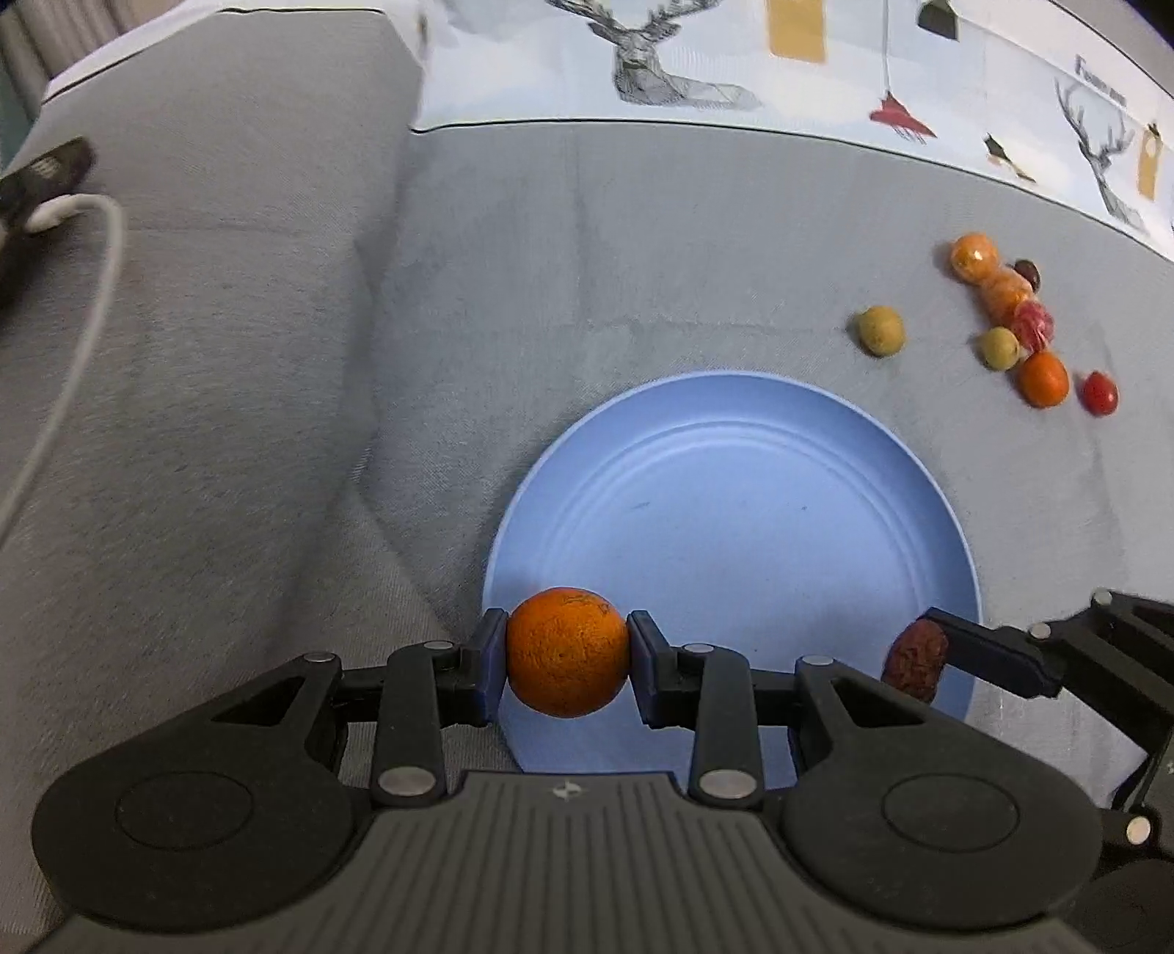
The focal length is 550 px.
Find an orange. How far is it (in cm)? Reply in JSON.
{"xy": [564, 637], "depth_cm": 12.9}
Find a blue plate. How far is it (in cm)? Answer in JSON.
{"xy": [752, 511], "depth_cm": 21.3}
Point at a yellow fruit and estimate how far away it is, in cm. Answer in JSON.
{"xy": [882, 329], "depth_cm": 24.4}
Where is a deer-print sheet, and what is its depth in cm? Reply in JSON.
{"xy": [841, 64], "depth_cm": 35.0}
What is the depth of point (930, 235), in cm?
29.7
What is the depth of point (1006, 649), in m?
0.121
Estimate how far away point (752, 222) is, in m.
0.294
